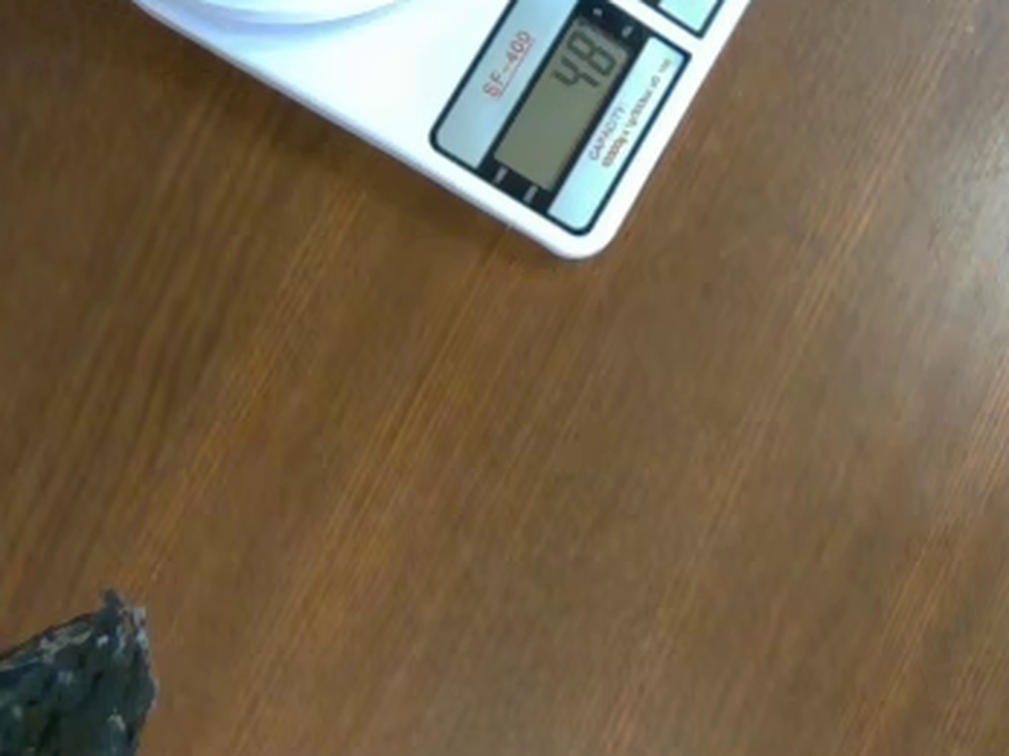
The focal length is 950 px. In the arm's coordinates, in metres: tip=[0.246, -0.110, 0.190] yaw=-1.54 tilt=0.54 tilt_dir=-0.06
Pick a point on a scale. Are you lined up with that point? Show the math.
Scale: at (481, 1)
Where the gripper would land: (566, 502)
Offset right in the image ≈ -0.027 m
Offset up in the image ≈ 0.150 m
Image right, in the arm's axes = (cos(yaw), sin(yaw)) = (cos(-1.54), sin(-1.54)) = (0.031, -1.000)
Image up, in the arm's axes = (-sin(yaw), cos(yaw)) = (1.000, 0.031)
Move = offset right · image right + offset up · image up = -0.027 · (0.031, -1.000) + 0.150 · (1.000, 0.031) = (0.149, 0.032) m
New position = tip + move = (0.246, -0.110) + (0.149, 0.032) = (0.395, -0.078) m
Distance to move = √(0.149² + 0.032²) = 0.152 m
Lined up (within 0.02 m)? 0.152 ≥ 0.02, so no
